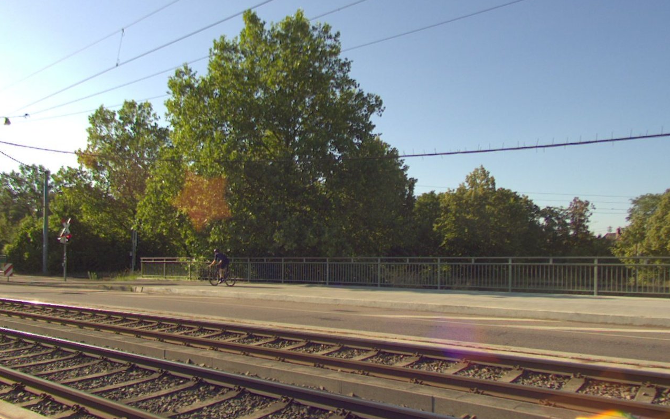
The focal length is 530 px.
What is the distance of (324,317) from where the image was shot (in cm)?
1508

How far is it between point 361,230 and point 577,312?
12294 mm

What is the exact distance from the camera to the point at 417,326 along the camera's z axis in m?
13.0

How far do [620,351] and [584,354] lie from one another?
822 mm

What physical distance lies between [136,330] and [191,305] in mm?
8164

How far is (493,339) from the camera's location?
433 inches

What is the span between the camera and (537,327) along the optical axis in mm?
13382

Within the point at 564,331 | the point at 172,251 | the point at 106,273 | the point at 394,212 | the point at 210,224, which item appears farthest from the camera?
the point at 172,251

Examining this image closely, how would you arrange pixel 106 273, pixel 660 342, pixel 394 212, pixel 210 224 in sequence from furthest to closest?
pixel 106 273, pixel 394 212, pixel 210 224, pixel 660 342

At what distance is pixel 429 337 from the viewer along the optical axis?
11.2 m

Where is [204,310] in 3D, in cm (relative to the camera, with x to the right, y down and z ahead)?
(-432, 325, 1698)

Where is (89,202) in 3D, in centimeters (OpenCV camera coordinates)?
(-2046, -68, 4177)

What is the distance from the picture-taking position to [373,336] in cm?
1109

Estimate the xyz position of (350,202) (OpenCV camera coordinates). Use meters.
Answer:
(0.77, -0.38, 29.53)

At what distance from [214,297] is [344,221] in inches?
290

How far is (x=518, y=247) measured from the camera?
151 ft

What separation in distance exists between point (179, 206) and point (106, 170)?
67.1 ft

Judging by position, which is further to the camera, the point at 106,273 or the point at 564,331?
the point at 106,273

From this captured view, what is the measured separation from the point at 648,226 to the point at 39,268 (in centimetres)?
5627

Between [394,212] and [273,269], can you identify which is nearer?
[273,269]

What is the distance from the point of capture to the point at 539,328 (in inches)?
511

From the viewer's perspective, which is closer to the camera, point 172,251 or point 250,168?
point 250,168

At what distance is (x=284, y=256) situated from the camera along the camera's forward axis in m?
25.2
